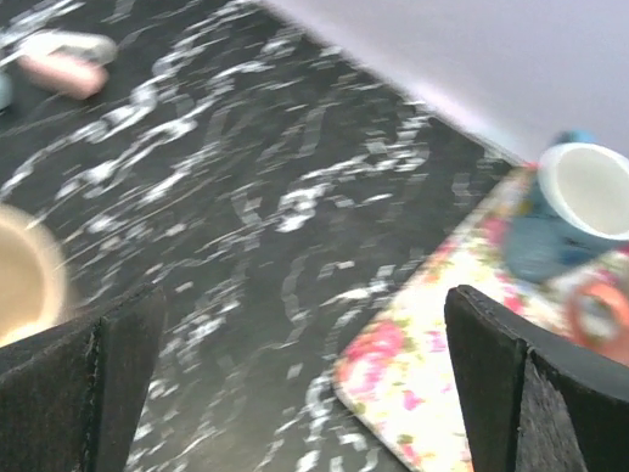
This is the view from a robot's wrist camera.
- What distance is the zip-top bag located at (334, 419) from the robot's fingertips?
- not in the image
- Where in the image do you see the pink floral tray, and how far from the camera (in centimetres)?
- (421, 386), 38.5 cm
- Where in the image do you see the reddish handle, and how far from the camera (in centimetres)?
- (595, 293), 37.4 cm
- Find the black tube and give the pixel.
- not in the image
